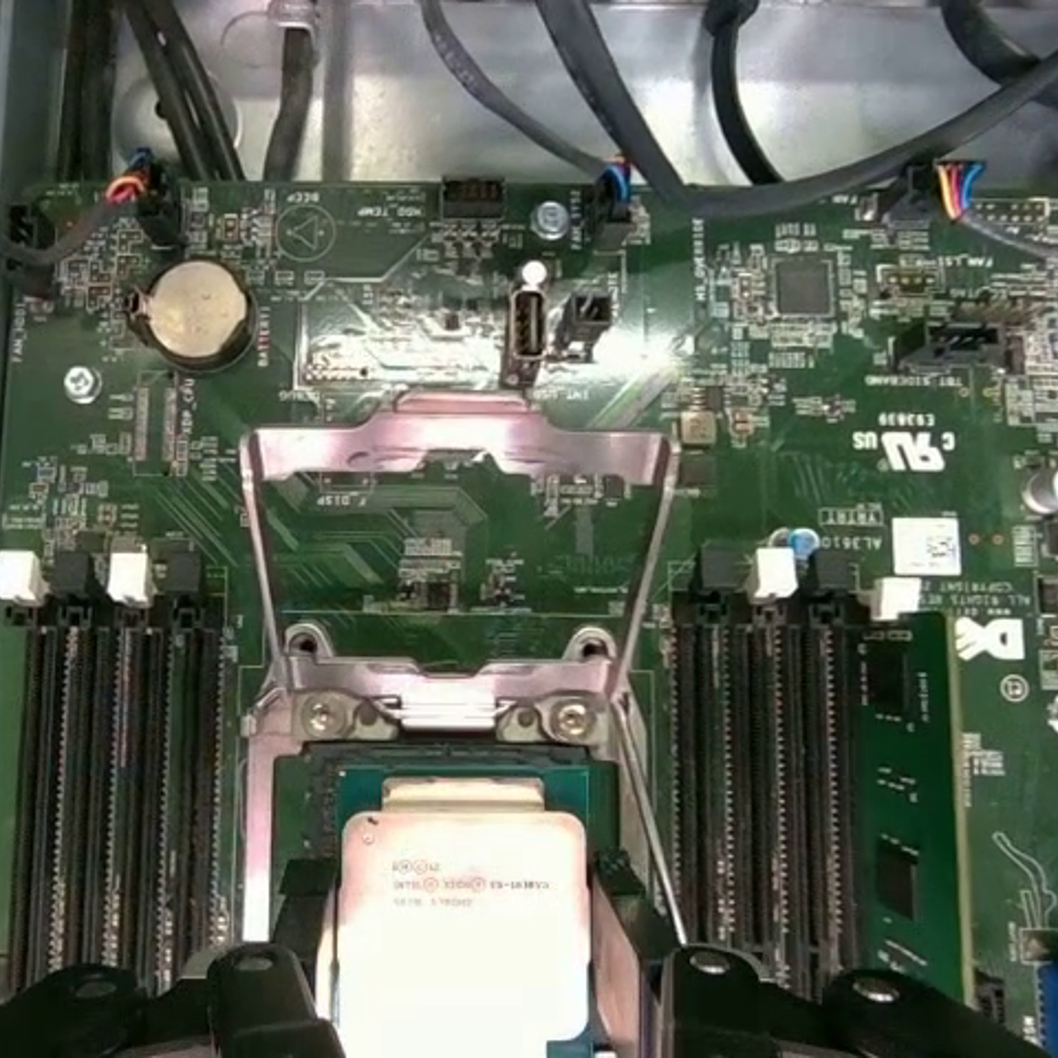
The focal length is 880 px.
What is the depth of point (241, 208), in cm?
18.1
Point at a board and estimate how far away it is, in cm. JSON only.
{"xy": [761, 336], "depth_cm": 17.7}
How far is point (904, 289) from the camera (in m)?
0.178
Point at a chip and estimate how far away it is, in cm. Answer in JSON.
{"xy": [801, 276], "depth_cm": 17.8}
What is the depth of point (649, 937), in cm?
12.0
